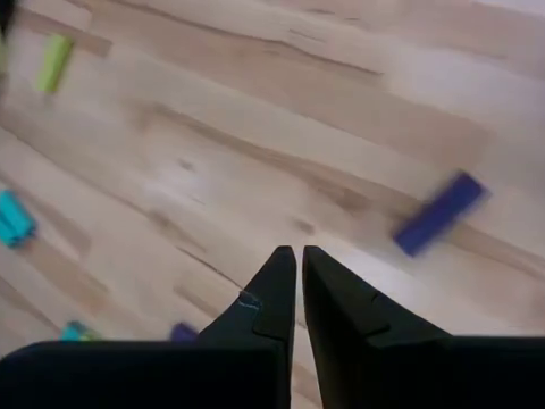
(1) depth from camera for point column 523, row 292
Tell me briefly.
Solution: Close to 0.275 m.
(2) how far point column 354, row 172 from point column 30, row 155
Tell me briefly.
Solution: Just about 0.433 m.
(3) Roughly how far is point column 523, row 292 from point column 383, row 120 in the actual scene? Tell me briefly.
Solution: Just about 0.171 m.
